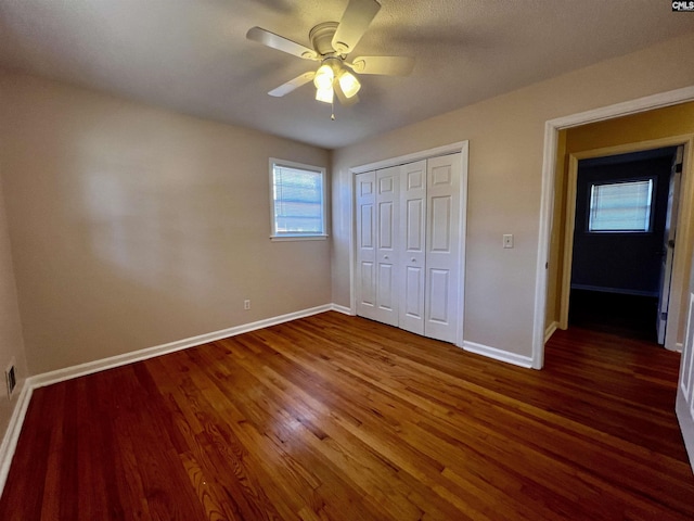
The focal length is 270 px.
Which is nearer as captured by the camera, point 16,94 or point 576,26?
point 576,26

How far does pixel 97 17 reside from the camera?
1516 millimetres

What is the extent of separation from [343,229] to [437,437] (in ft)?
9.48

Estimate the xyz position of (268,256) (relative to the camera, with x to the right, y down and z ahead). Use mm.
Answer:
(-1009, -49, 3518)

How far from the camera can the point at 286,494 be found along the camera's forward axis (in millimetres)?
1282

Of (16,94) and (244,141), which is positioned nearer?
(16,94)

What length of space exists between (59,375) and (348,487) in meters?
2.57

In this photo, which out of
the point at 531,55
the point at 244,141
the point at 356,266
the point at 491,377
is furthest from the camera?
the point at 356,266

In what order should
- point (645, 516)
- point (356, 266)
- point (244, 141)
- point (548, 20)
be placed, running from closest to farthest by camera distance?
point (645, 516) → point (548, 20) → point (244, 141) → point (356, 266)

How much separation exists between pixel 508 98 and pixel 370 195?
5.77ft

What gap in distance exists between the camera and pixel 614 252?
524cm

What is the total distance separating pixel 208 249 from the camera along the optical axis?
302 centimetres

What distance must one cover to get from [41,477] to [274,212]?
111 inches

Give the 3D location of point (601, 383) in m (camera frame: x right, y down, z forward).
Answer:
(2.01, 0.97, 2.17)

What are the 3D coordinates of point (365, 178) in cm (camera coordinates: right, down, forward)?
(25, -110, 368)

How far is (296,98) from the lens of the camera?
246 cm

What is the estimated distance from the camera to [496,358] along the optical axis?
8.63ft

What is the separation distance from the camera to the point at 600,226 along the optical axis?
5355 millimetres

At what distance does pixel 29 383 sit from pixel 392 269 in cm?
345

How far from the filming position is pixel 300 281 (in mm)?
3898

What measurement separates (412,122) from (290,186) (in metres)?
1.72

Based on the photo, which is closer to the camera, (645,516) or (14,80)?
(645,516)

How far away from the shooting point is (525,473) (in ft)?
4.50
